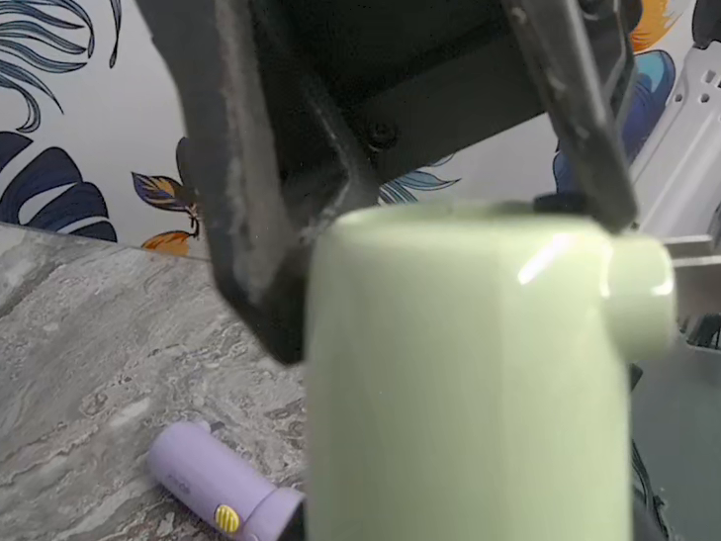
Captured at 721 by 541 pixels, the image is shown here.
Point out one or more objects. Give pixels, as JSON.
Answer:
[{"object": "pale green flashlight", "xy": [464, 504]}]

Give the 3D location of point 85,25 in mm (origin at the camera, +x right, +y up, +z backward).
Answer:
(-259, 226, -671)

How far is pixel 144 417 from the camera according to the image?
519mm

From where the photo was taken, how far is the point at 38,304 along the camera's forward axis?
23.68 inches

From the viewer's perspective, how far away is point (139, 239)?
2.550 feet

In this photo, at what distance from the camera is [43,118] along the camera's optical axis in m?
0.72

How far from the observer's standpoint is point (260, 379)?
0.57m

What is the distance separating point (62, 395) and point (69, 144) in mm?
304

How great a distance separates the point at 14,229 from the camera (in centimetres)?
68.9

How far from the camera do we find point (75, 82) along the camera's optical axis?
70.0 cm

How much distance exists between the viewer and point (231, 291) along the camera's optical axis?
3.44 inches

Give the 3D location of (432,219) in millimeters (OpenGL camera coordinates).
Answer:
(8, 6, -73)
